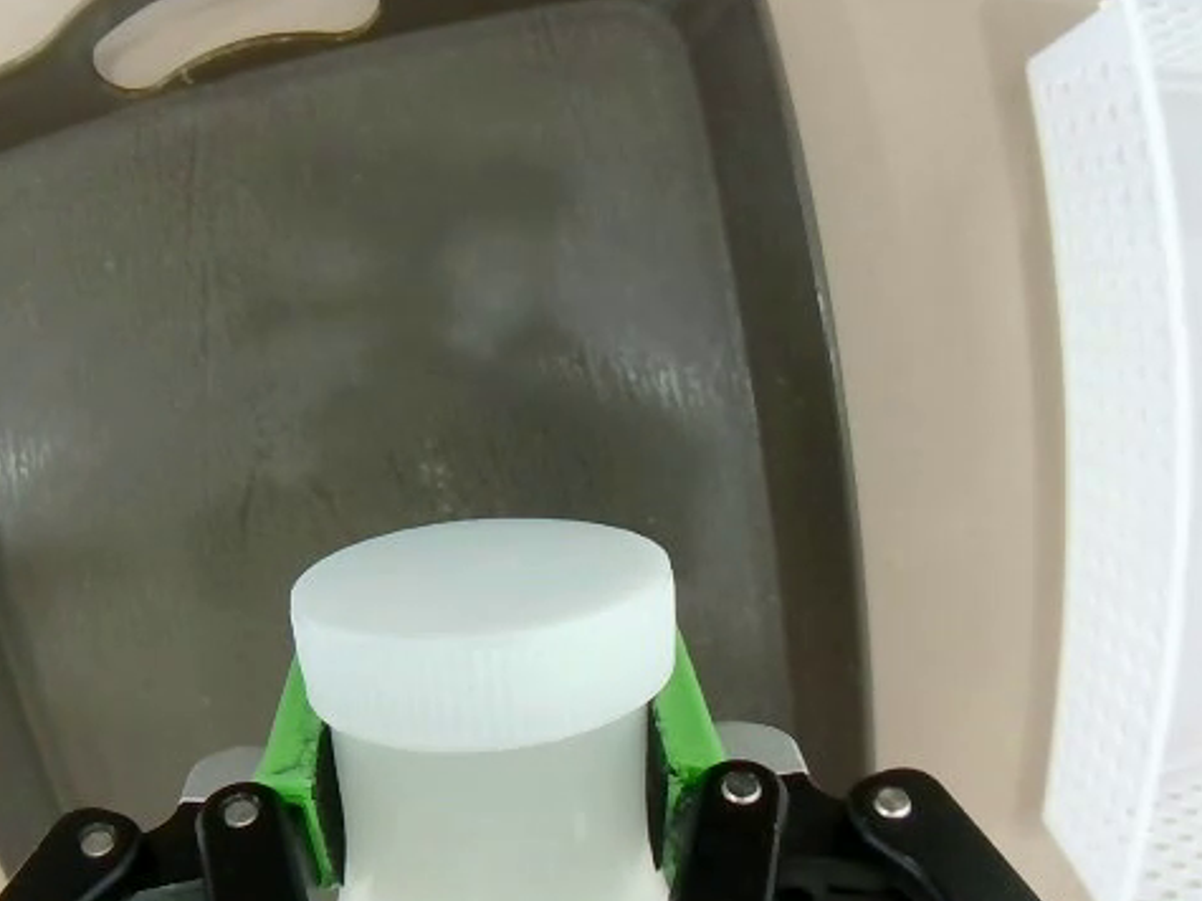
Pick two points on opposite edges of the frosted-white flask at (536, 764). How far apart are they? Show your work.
Real size ≈ 4.2 cm
Edge pixels: (339, 779), (645, 757)
Apparent size = √((645 - 339)² + (779 - 757)²) = 307 px
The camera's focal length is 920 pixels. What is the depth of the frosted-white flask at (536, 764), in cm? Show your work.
Distance = focal length × real size / apparent size = 920 × 4.2 / 307 = 12.6 cm
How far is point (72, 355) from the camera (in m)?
0.253
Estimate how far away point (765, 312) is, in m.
0.244
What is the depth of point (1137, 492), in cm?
21.4
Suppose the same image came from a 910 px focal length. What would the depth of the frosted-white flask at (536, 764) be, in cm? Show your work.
Distance = focal length × real size / apparent size = 910 × 4.2 / 307 = 12.4 cm
